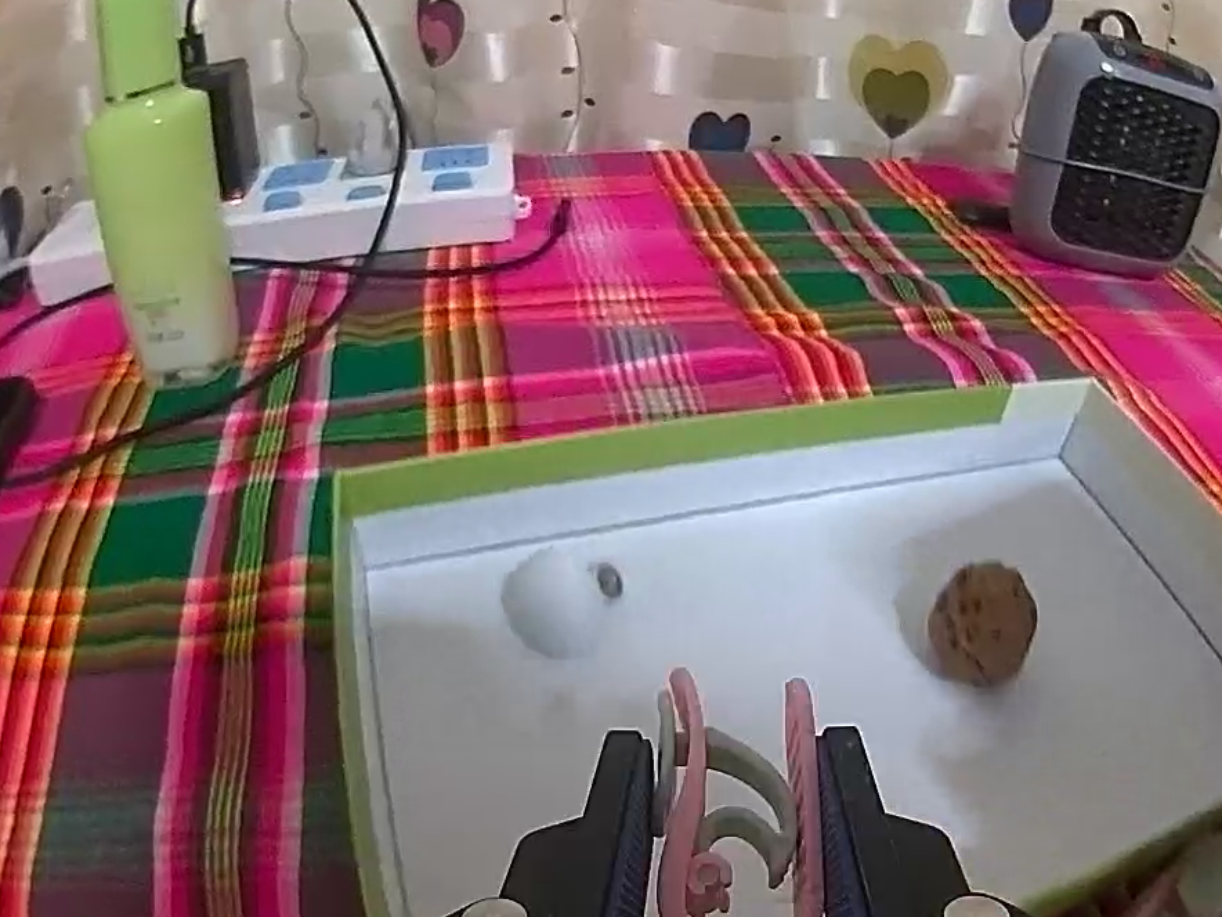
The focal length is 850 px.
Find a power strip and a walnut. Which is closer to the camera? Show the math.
Power strip: pixel (372, 201), depth ≈ 34.2 cm
Walnut: pixel (983, 625), depth ≈ 20.4 cm
Comparison: 20.4 < 34.2
Closer to the camera: walnut
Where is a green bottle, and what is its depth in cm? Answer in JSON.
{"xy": [158, 194], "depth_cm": 22.3}
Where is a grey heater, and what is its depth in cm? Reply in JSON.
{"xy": [1119, 159], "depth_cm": 38.4}
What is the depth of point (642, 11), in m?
0.439
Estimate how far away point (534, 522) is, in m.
0.229
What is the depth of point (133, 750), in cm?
17.1
